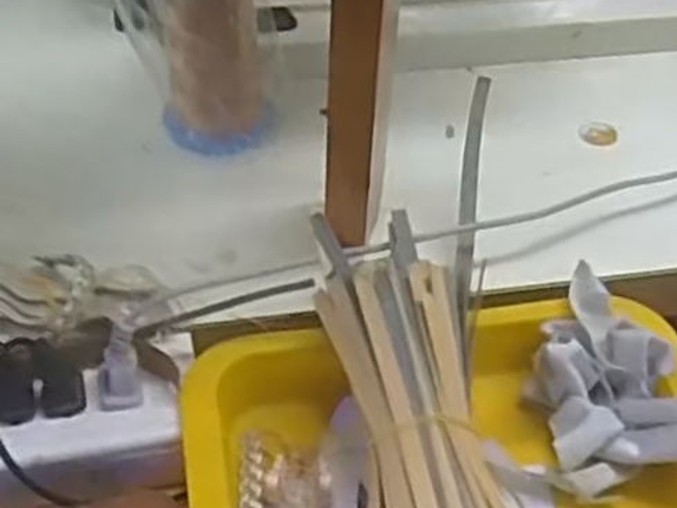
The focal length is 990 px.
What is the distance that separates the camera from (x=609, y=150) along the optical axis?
629 millimetres

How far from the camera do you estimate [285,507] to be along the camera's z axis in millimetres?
469

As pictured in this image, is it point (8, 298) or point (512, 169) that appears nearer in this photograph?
point (8, 298)

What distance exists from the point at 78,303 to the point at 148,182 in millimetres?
147

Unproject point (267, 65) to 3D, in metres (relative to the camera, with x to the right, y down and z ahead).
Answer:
(-0.041, -0.111, 0.601)

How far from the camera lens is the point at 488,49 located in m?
0.679

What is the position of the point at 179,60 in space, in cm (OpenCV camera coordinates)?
(-9.1, -11.1, 58.5)

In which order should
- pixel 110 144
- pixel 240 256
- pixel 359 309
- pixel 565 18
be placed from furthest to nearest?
1. pixel 565 18
2. pixel 110 144
3. pixel 240 256
4. pixel 359 309

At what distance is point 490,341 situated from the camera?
52.1 centimetres

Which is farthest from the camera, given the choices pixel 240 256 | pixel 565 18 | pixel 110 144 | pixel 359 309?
pixel 565 18

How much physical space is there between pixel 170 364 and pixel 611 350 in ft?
0.725

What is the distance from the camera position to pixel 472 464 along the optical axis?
42.6 cm

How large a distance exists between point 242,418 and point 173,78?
0.215 m

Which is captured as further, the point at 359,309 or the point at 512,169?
the point at 512,169

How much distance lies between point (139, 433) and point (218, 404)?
0.041 meters

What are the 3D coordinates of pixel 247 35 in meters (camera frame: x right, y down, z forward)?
(-0.052, -0.125, 0.582)

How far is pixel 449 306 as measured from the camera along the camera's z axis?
46.8 centimetres

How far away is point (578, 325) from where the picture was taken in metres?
0.505

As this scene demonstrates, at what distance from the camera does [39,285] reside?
0.513 m

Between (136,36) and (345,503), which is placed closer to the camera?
(345,503)

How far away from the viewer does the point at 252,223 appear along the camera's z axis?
0.573 meters

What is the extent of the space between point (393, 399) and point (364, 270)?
69mm

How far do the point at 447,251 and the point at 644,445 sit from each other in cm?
14.5
